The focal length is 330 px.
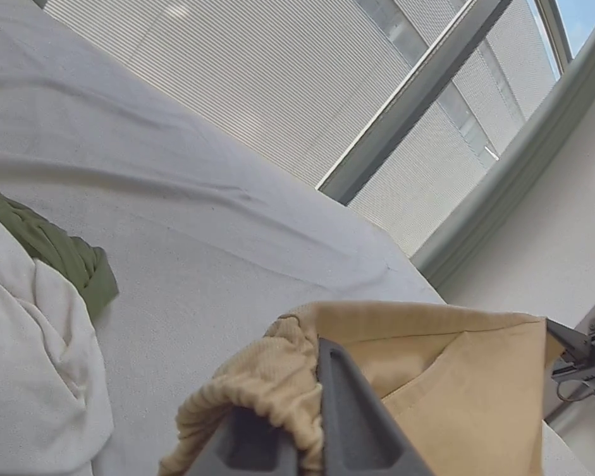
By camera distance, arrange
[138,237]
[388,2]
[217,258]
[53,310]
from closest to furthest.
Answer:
[53,310], [138,237], [217,258], [388,2]

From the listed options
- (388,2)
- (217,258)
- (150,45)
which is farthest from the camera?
(388,2)

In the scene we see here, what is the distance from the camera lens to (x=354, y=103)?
1.327 m

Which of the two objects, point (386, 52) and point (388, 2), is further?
point (386, 52)

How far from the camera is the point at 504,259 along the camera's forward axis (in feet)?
6.018

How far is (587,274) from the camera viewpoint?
150.3 cm

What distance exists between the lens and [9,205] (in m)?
0.230

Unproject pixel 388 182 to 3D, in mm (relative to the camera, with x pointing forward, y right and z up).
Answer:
(1542, 444, 262)

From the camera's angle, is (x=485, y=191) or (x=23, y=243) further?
(x=485, y=191)

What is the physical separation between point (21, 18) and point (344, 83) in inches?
44.92

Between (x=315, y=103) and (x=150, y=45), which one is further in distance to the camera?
(x=315, y=103)

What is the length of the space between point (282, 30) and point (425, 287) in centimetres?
113.4

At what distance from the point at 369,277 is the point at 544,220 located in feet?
5.181

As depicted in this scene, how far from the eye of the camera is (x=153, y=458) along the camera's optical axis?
202mm

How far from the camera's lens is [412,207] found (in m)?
1.700

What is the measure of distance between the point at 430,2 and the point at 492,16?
0.303 m

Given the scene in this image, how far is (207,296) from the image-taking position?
379mm

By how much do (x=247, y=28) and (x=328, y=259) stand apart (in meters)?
0.846

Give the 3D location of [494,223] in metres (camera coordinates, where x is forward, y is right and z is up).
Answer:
(1.859, 1.223, 0.053)

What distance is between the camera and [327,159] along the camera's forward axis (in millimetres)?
1454

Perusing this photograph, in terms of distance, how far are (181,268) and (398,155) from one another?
4.319 feet

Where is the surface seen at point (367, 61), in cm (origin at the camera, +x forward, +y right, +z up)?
(122.3, 29.6, 73.0)

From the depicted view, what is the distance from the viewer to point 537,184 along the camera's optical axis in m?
1.776
